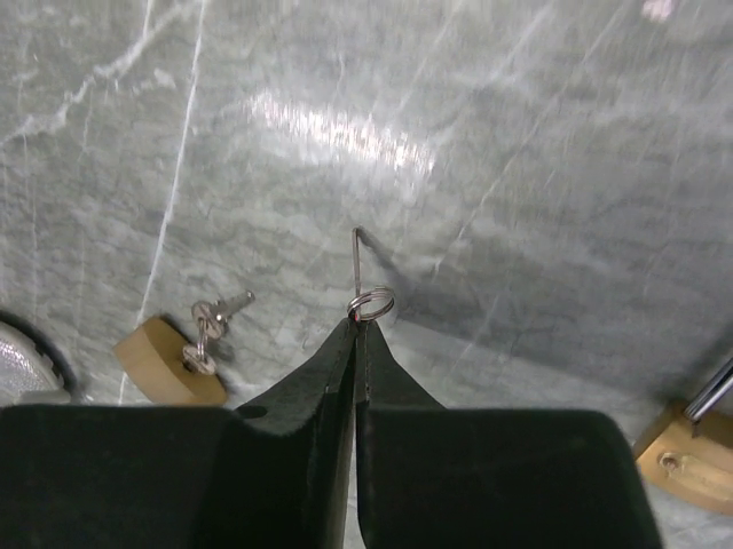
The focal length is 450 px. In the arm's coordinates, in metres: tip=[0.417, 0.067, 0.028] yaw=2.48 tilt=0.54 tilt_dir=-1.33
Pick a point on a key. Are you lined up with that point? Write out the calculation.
Key: pixel (357, 269)
Where the gripper would land: (373, 309)
Error right in the image ≈ -0.007 m
Error up in the image ≈ 0.014 m
Image right, in the arm's axes = (cos(yaw), sin(yaw)) = (cos(2.48), sin(2.48)) = (-0.789, 0.614)
Image up, in the arm's axes = (-sin(yaw), cos(yaw)) = (-0.614, -0.789)
Move = error right × image right + error up × image up = -0.007 × (-0.789, 0.614) + 0.014 × (-0.614, -0.789) = (-0.003, -0.015) m
Target = tip + move = (0.417, 0.067) + (-0.003, -0.015) = (0.414, 0.052) m
Distance to move = √((-0.003)² + (-0.015)²) = 0.015 m
Lined up (within 0.02 m)? 0.015 < 0.02, so yes
